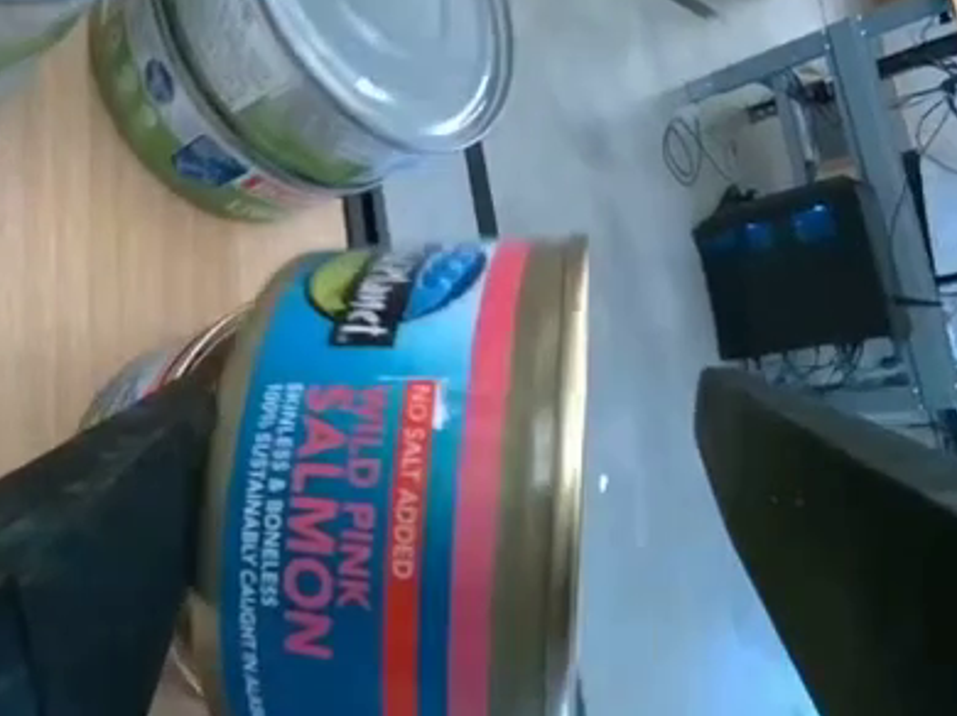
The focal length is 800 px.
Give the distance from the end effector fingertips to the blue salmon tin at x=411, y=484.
Distance is 2.5 cm.
